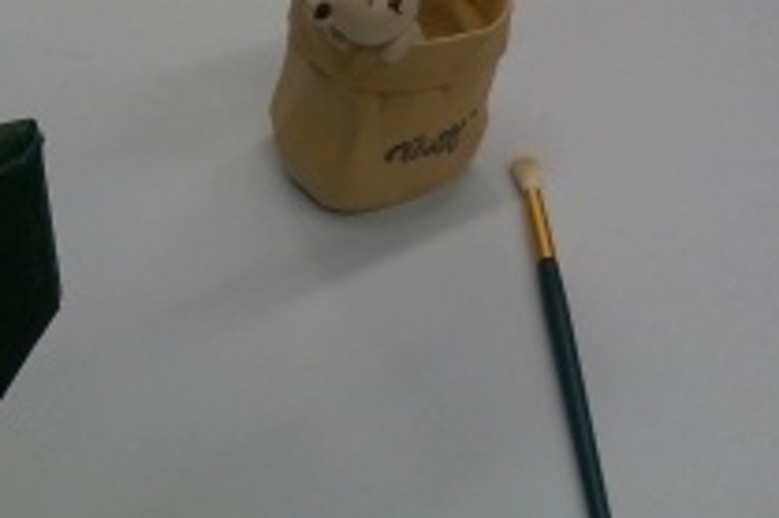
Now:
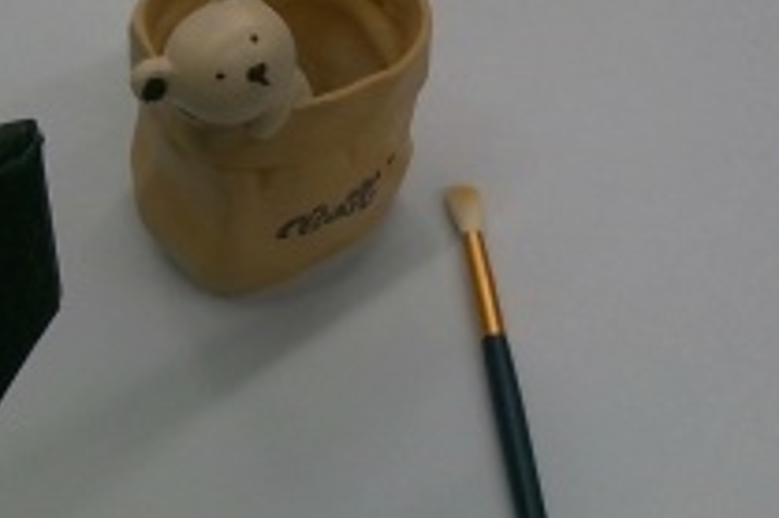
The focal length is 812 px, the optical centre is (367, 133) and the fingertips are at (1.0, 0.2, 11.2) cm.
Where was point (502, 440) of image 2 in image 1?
[551, 334]
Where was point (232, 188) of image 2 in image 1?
[359, 107]
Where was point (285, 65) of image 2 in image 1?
[412, 6]
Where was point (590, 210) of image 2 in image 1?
[630, 186]
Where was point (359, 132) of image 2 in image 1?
[454, 77]
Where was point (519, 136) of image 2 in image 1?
[573, 130]
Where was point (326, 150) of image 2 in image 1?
[429, 87]
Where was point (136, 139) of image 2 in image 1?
[278, 89]
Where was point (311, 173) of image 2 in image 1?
[417, 103]
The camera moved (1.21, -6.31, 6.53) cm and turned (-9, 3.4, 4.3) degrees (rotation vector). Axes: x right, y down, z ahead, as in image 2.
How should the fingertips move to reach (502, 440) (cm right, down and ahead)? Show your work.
In image 1: (551, 334)
Lens distortion: small
With the camera's turn undone = (551, 334) rotated by (9, -3.4, -4.3) degrees = (506, 189)
Disparity in y = 189 - 440 = -251 px
Pixels from centre = 189 - 133 = 56 px
Depth = (focal length · move down - pixels from centre · move ahead) / disparity = (812 · (-6.31) - 56 · 6.53) / (-251) = (-5123.72 - 365.68) / (-251) = -5489.4 / (-251) = 21.9 cm
Right of the camera = (x - centre x) · depth / focal length = (502 - 367) · 21.9 / 812 = 3.6 cm
Down from the camera = (y - centre y) · depth / focal length = (440 - 133) · 21.9 / 812 = 8.3 cm
Offset = (right, down, depth) - fingertips = (3.6, 8.3, 21.9) - (1.0, 0.2, 11.2) = (2.6, 8.1, 10.7) cm
Is that point where the fingertips would close? no
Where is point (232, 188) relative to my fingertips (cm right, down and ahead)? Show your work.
In image 1: (359, 107)
Lens distortion: small
With the camera's turn undone = (359, 107) rotated by (9, -3.4, -4.3) degrees = (303, -20)
Disparity in y = -20 - 188 = -208 px
Pixels from centre = -20 - 133 = -153 px
Depth = (focal length · move down - pixels from centre · move ahead) / disparity = (812 · (-6.31) - (-153) · 6.53) / (-208) = (-5123.72 - (-999.09)) / (-208) = -4124.63 / (-208) = 19.8 cm
Right of the camera = (x - centre x) · depth / focal length = (232 - 367) · 19.8 / 812 = -3.3 cm
Down from the camera = (y - centre y) · depth / focal length = (188 - 133) · 19.8 / 812 = 1.3 cm
Offset = (right, down, depth) - fingertips = (-3.3, 1.3, 19.8) - (1.0, 0.2, 11.2) = (-4.3, 1.1, 8.6) cm
Is that point where the fingertips would close? no
